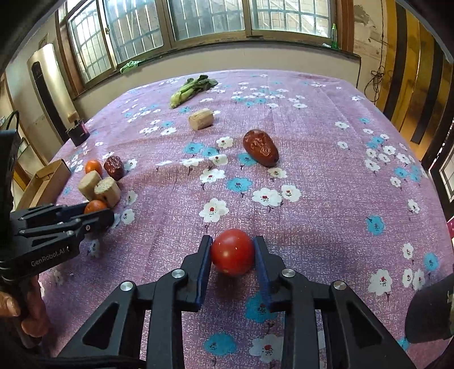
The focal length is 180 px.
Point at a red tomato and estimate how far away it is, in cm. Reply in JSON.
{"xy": [233, 253], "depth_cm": 10.4}
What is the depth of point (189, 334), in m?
0.092
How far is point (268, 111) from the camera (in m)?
0.266
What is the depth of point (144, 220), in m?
0.154
